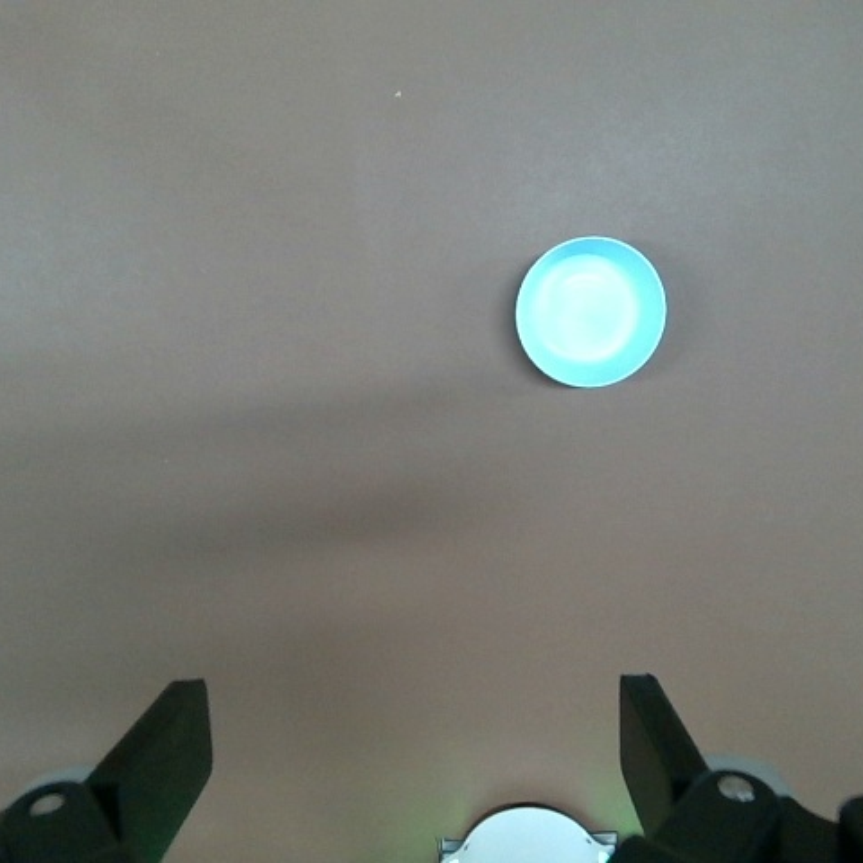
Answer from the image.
Distance of the blue bowl from the lens?
A) 146.7 centimeters B) 93.2 centimeters C) 59.2 centimeters
C)

Give me the width of the blue bowl, please.
A) 4.7 centimeters B) 20.1 centimeters C) 7.6 centimeters D) 12.4 centimeters
D)

